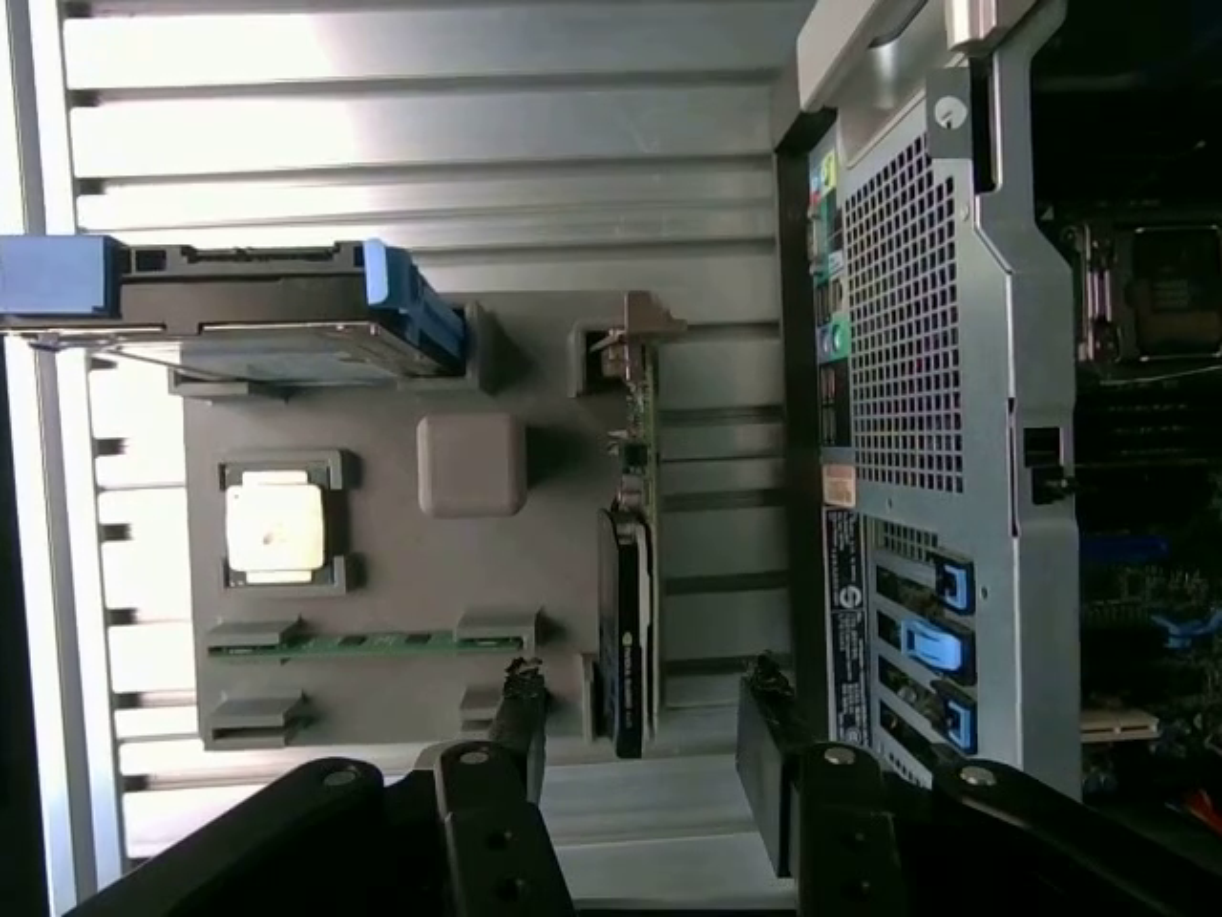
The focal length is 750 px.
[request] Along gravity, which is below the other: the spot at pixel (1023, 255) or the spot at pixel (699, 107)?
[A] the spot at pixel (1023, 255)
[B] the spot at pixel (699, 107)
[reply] B
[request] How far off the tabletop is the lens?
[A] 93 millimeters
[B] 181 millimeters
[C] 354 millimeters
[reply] C
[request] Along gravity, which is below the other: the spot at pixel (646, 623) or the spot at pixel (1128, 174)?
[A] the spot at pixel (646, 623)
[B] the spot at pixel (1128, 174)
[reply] B
